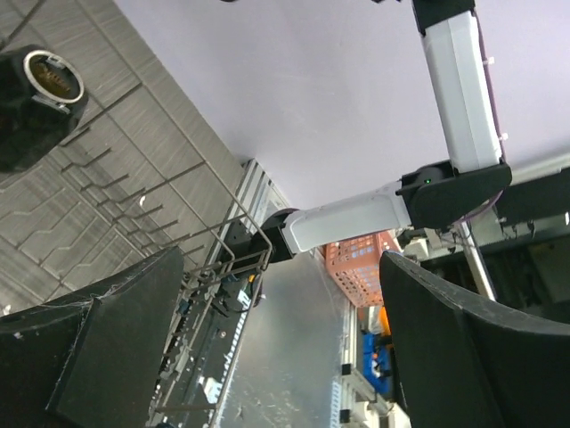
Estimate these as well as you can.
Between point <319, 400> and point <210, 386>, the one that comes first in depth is point <210, 386>.
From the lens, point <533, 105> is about 677 millimeters away.
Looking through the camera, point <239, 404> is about 560 millimeters away.
